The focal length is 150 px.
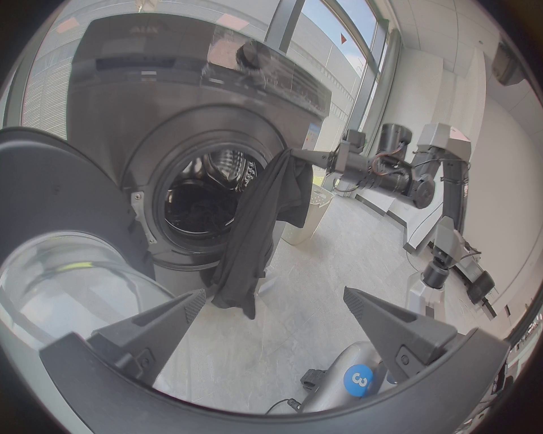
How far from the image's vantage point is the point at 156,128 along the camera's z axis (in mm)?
171

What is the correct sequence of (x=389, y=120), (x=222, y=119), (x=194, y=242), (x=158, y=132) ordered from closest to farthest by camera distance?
(x=158, y=132) → (x=222, y=119) → (x=194, y=242) → (x=389, y=120)

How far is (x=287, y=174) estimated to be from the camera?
274 mm

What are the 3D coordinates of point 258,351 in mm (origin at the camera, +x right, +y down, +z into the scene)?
(-49, 522, 441)

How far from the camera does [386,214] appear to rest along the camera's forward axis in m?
2.19

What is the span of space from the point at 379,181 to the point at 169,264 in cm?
51.3

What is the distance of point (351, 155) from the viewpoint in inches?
8.19

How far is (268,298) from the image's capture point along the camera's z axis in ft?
2.13

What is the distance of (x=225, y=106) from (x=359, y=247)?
1.40 metres

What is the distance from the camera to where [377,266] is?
103.1 centimetres

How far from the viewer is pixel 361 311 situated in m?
0.07

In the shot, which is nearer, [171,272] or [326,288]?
[171,272]

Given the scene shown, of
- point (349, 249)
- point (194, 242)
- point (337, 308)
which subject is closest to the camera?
point (194, 242)

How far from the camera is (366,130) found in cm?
161.9

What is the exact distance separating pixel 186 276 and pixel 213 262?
9.4 centimetres

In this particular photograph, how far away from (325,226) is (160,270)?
1306 millimetres

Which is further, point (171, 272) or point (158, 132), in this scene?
point (171, 272)

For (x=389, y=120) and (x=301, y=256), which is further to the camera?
(x=389, y=120)

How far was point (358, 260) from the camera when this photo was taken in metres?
1.04

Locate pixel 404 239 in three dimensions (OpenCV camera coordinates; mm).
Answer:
(1863, 317, 1599)

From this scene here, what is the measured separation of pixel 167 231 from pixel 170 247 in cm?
5.3

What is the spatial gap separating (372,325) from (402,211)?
9.390 feet

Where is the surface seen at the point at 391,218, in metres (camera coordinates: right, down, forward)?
(2.124, 0.041, 2.146)
